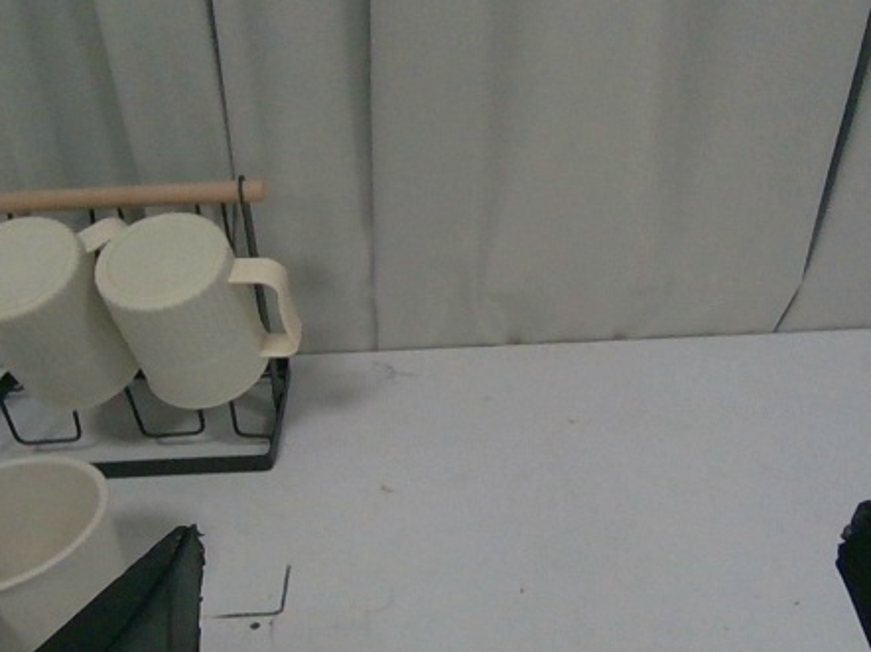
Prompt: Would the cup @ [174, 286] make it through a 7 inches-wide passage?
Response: Yes

